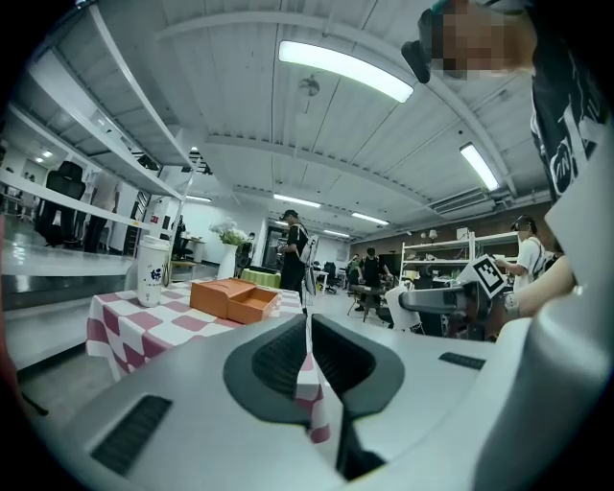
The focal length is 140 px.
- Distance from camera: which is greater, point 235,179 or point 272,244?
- point 272,244
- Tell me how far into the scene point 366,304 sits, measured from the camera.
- 253 cm
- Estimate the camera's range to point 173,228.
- 129 cm
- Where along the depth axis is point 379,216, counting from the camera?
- 431 cm
